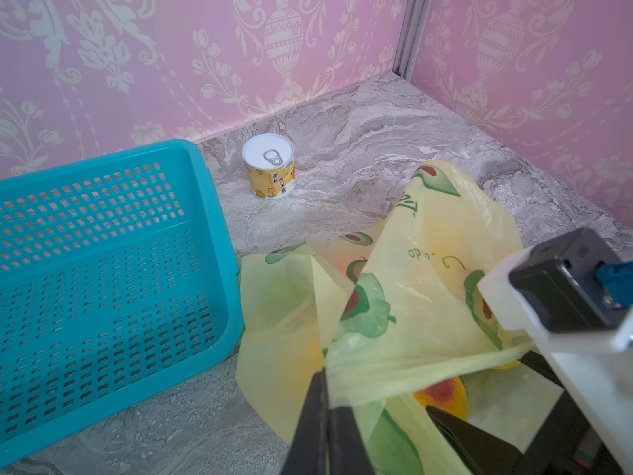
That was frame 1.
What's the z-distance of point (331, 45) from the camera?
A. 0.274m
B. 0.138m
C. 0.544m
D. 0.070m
C.
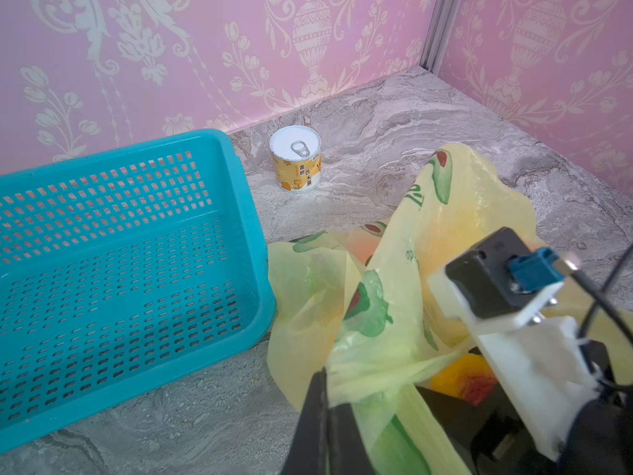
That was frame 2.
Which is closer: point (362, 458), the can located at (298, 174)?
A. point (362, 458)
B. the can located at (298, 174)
A.
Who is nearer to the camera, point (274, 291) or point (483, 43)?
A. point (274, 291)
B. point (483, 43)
A.
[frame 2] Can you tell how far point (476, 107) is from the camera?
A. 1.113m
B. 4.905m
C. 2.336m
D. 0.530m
D.
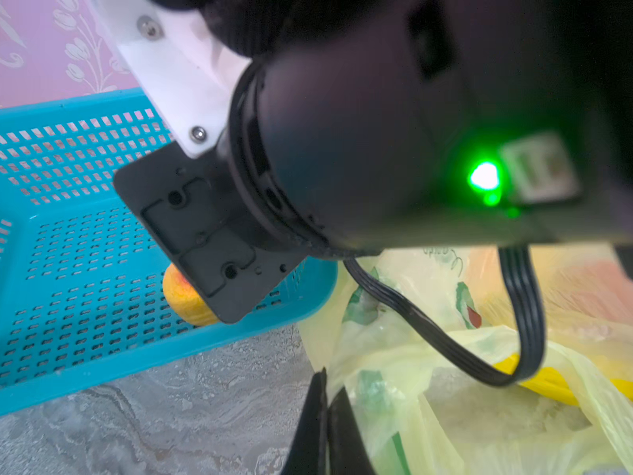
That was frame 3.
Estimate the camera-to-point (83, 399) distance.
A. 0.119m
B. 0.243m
B.
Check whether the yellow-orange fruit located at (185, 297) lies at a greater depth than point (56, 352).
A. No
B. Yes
A.
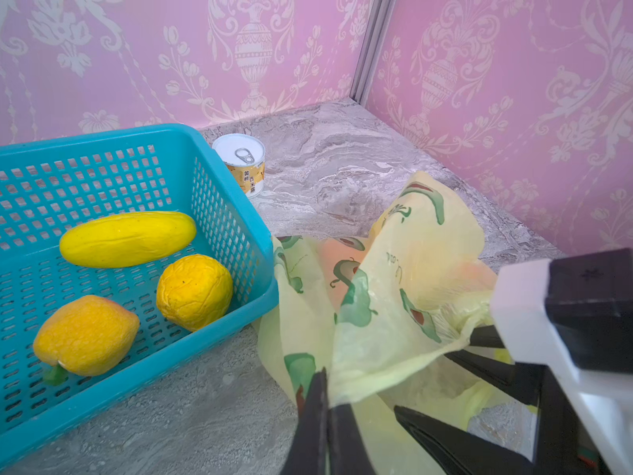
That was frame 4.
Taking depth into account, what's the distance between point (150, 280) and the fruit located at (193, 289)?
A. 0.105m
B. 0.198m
A.
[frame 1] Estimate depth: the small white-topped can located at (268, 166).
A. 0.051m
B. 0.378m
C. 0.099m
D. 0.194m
B.
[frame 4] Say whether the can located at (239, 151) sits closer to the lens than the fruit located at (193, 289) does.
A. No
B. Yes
A.
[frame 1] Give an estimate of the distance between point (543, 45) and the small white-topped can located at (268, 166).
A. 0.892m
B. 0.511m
B.
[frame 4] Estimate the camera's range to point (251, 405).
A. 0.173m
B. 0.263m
B.
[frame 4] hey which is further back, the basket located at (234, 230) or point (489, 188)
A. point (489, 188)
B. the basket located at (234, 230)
A.
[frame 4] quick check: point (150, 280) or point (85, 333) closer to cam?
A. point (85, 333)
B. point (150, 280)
A.
